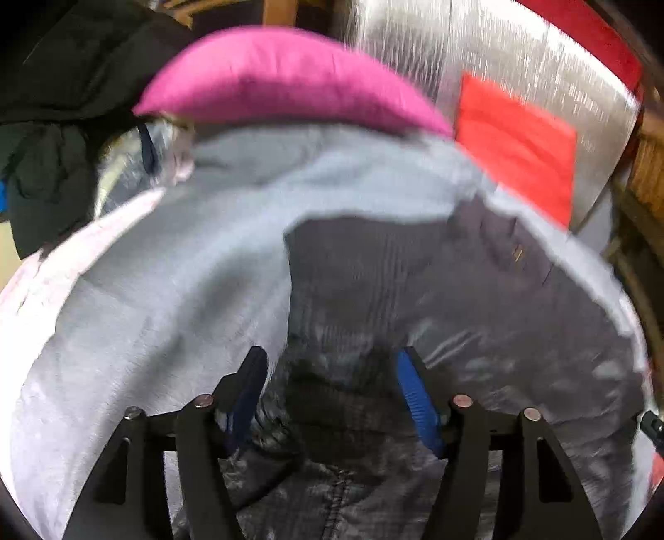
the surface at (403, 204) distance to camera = 302 mm
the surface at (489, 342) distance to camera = 178 mm
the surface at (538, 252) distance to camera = 271 mm
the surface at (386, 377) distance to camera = 152 mm
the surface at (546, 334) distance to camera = 188 mm
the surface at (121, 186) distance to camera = 253 mm
